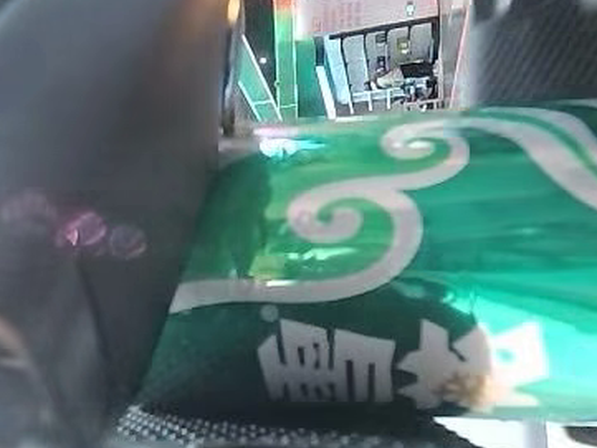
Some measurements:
**Question:** What's the z-distance of the surface at (243, 374) from the camera?
A. 4.9 centimetres
B. 7.6 centimetres
C. 11.8 centimetres
D. 3.1 centimetres
**Answer:** B.

**Question:** How far off is the surface at (305, 392) from whoever took this picture?
A. 2.4 centimetres
B. 4.3 centimetres
C. 1.3 centimetres
D. 7.7 centimetres
**Answer:** D.

**Question:** From the camera, how far is the surface at (447, 225)?
A. 3.8 centimetres
B. 5.5 centimetres
C. 7.9 centimetres
D. 2.6 centimetres
**Answer:** C.

**Question:** distance camera the can located at (473, 288)
A. 11.5 centimetres
B. 7.7 centimetres
C. 25.6 centimetres
D. 17.2 centimetres
**Answer:** B.

